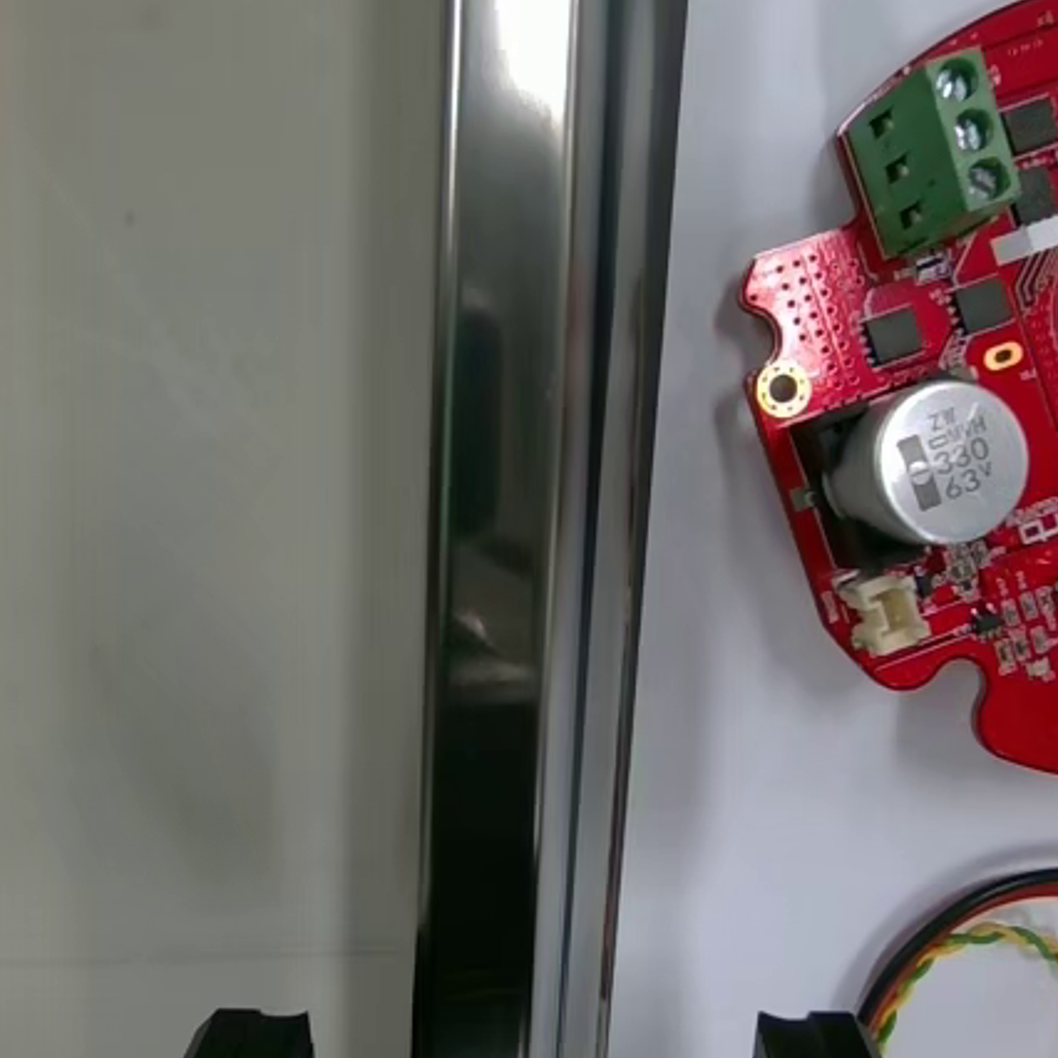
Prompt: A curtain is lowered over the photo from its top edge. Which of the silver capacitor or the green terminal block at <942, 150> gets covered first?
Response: the green terminal block

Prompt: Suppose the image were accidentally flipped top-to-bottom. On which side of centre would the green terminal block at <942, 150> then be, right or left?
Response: right

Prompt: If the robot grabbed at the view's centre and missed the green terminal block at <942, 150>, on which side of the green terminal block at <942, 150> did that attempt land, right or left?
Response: left

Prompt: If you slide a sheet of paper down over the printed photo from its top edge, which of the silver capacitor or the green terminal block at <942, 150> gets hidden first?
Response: the green terminal block

